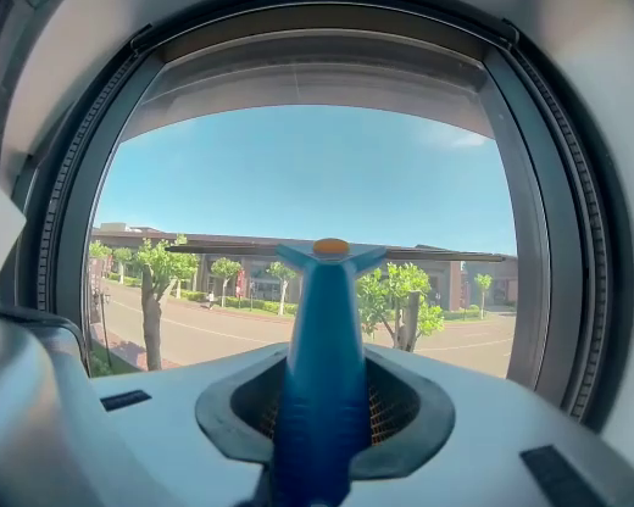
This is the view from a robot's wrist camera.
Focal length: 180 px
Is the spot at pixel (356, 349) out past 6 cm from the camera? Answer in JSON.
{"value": true}
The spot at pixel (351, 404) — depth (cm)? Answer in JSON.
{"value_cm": 6.1}
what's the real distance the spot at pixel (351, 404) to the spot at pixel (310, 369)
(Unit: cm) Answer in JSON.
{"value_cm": 2.2}
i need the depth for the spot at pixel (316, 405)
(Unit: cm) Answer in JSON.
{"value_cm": 6.1}
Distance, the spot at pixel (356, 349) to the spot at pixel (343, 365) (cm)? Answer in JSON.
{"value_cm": 0.9}
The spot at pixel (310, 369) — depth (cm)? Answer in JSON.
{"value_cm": 7.0}
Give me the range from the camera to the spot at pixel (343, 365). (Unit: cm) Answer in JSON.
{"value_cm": 7.0}
